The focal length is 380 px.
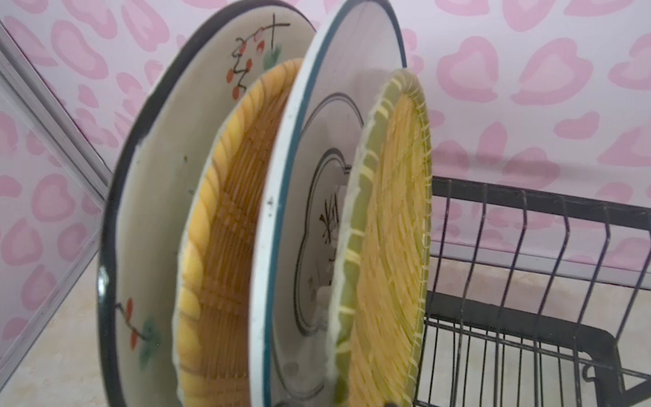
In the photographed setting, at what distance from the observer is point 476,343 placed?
424 millimetres

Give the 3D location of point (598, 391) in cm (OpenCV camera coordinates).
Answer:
(25.7, 16.6, 34.8)

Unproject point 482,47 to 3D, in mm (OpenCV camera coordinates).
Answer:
(141, -131, 340)

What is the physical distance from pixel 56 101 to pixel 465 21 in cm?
55.0

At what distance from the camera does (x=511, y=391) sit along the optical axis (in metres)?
0.391

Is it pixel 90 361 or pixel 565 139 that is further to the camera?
pixel 90 361

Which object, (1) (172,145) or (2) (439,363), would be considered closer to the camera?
(1) (172,145)

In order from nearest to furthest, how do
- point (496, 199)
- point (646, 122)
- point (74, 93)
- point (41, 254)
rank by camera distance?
point (496, 199), point (646, 122), point (74, 93), point (41, 254)

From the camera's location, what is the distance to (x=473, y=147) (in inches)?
16.37

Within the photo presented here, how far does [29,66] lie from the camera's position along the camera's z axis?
0.506 m

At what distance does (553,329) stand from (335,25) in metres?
0.383

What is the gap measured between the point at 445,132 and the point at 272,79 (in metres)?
0.313

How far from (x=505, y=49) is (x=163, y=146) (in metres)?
0.329

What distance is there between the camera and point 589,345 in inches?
14.11

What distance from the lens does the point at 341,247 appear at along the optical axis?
10.0 cm

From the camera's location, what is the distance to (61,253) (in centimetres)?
61.7

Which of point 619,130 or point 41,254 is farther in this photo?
point 41,254

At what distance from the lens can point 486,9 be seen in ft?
1.042

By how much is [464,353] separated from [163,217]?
40.1 cm

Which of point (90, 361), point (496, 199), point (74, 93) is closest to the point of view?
point (496, 199)

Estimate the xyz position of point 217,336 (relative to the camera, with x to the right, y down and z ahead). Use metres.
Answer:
(-0.035, 0.041, 0.123)

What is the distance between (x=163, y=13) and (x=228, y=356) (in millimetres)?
387

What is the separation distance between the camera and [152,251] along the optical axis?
10.6 centimetres
